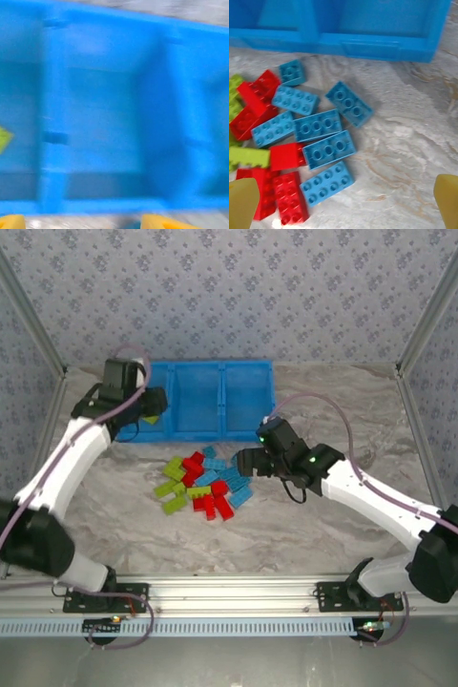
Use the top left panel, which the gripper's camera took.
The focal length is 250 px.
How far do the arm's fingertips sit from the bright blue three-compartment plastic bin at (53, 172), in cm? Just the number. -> 13.4
